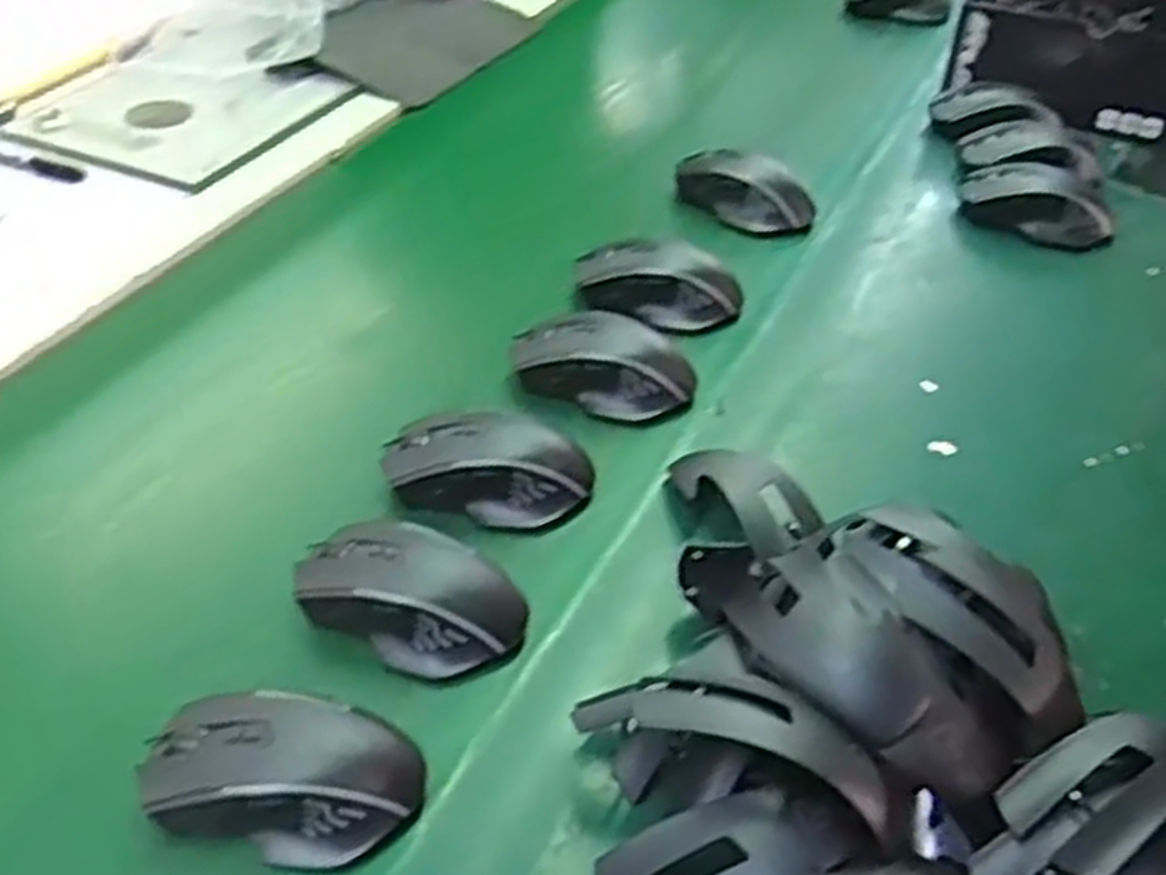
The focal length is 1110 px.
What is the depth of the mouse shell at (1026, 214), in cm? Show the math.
Edges: (957, 187), (1114, 226)
Actual size ≈ 12.8 cm
Size in the image = sqrt((1114 - 957)^2 + (226 - 187)^2) = 162 px
Distance = focal length * actual size / size in the image = 1110 * 12.8 / 162 = 87.7 cm
